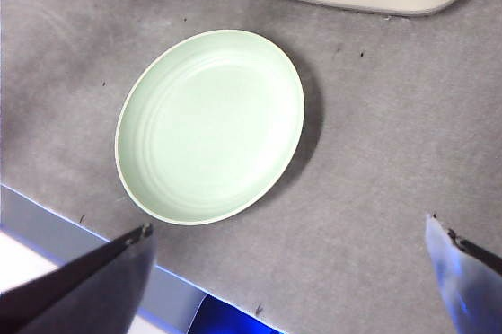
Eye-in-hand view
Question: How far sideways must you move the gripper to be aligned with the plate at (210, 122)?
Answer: Left 8.2 cm

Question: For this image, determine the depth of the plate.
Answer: 40.0 cm

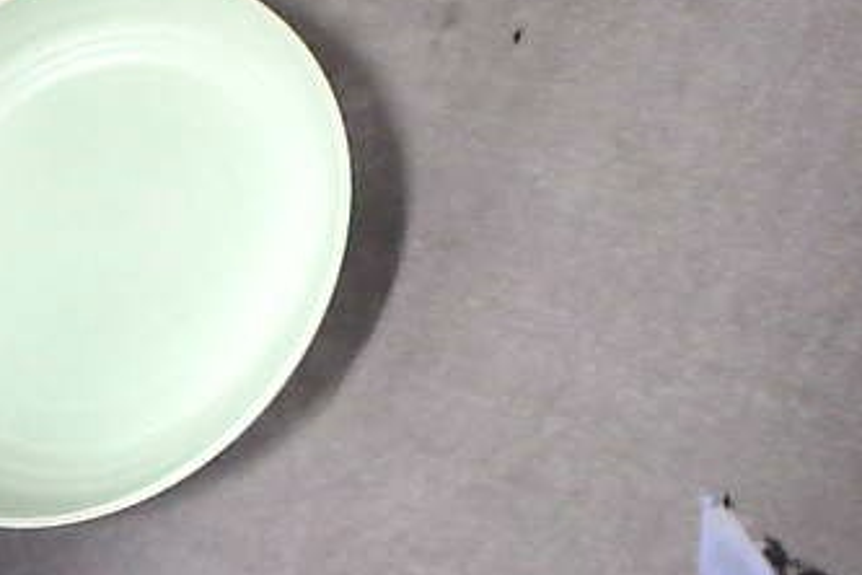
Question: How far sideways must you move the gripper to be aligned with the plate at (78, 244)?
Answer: Left 8.4 cm

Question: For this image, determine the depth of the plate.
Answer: 39.9 cm

